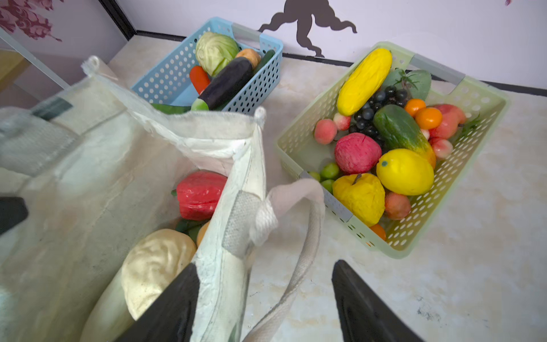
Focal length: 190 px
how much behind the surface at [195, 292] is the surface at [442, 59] 0.325 m
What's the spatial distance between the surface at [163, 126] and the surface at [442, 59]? 0.564 m
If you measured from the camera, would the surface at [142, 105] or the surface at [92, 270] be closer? the surface at [142, 105]
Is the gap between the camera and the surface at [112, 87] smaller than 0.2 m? yes
